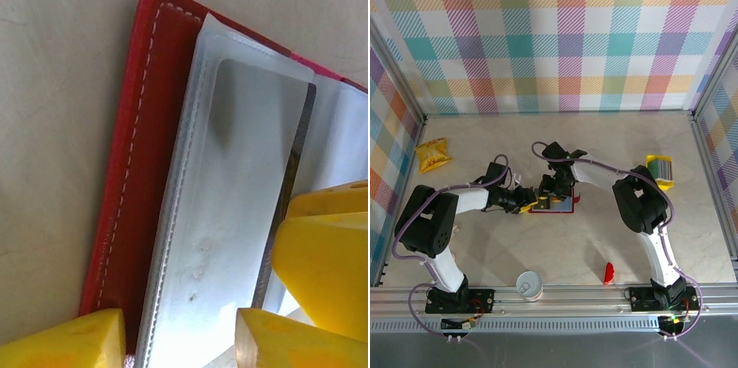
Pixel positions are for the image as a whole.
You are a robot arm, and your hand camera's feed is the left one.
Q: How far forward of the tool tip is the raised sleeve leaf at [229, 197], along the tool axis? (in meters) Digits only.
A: 0.018
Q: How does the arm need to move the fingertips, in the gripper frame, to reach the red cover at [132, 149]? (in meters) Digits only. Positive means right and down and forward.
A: [-0.010, -0.046, 0.005]
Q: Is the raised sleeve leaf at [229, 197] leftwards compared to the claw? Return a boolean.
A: false
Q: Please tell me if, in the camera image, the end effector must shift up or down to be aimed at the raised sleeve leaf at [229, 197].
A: up
